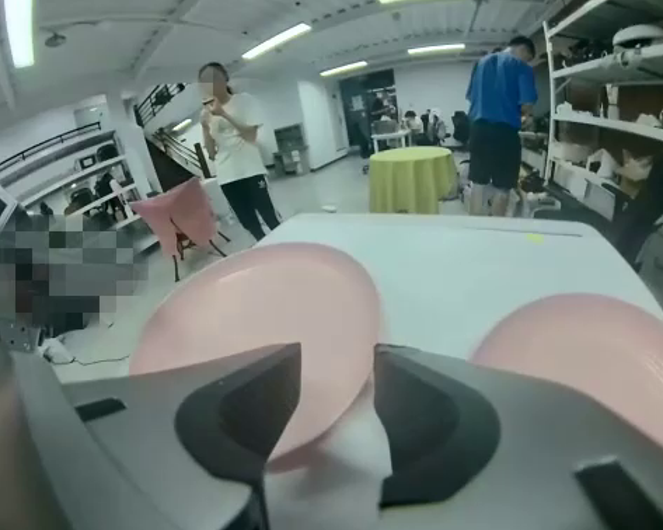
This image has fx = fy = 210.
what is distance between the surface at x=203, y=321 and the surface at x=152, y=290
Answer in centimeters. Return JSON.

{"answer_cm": 237.9}

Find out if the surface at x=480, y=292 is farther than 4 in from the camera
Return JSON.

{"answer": true}

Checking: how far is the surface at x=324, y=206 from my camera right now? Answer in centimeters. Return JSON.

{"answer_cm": 289.2}

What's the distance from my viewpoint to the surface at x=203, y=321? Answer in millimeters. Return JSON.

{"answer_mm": 232}

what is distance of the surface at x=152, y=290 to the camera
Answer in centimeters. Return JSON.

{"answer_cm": 184.4}

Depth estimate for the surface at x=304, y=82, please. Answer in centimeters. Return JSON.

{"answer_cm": 422.0}

